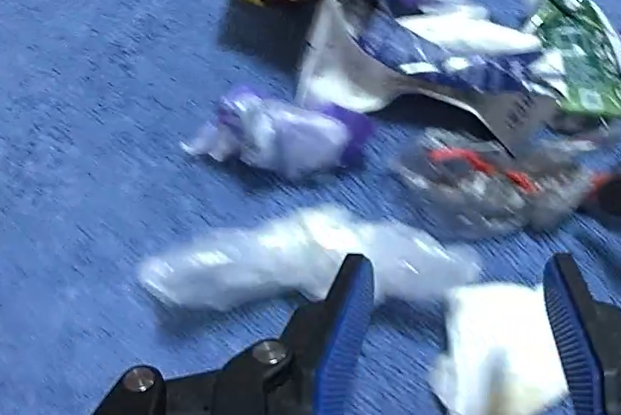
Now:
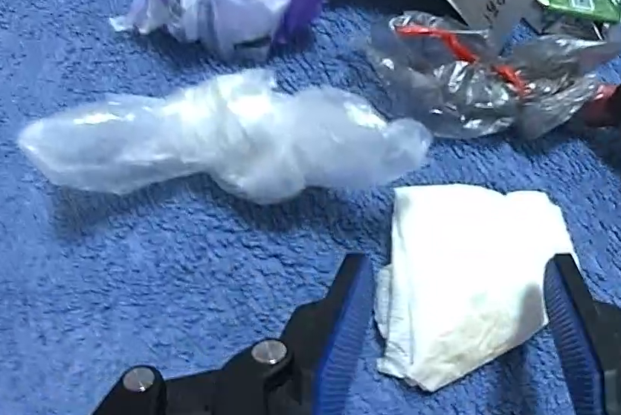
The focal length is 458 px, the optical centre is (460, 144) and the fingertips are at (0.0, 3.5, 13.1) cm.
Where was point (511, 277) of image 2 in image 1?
[542, 354]
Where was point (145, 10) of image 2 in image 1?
[217, 139]
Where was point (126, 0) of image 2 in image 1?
[190, 121]
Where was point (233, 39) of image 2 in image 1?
[300, 167]
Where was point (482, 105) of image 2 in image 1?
[500, 208]
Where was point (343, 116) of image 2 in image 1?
[415, 249]
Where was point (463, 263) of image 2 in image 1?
[506, 348]
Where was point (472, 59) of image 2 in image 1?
[491, 171]
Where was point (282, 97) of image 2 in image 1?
[362, 232]
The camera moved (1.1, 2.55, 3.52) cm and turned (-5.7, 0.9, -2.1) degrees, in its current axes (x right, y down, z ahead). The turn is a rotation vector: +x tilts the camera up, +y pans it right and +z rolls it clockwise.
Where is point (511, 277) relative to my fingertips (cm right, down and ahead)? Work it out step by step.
In image 1: (542, 354)
Lens distortion: too large to triangulate
Depth ≈ 13.3 cm
Right of the camera = (x - centre x) × depth / focal length = (511 - 460) × 13.3 / 458 = 1.5 cm
Down from the camera = (y - centre y) × depth / focal length = (277 - 144) × 13.3 / 458 = 3.9 cm
From the fingertips = (right, down, depth) - fingertips = (1.5, 3.9, 13.3) - (0.0, 3.5, 13.1) = (1.5, 0.4, 0.2) cm
Between the fingers? yes
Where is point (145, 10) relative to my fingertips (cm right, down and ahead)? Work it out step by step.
In image 1: (217, 139)
Lens distortion: too large to triangulate
Depth ≈ 12.9 cm
Right of the camera ≈ -11.2 cm
Down from the camera ≈ -4.8 cm
From the fingertips = (right, down, depth) - fingertips = (-11.2, -4.8, 12.9) - (0.0, 3.5, 13.1) = (-11.2, -8.3, -0.2) cm
Between the fingers? no
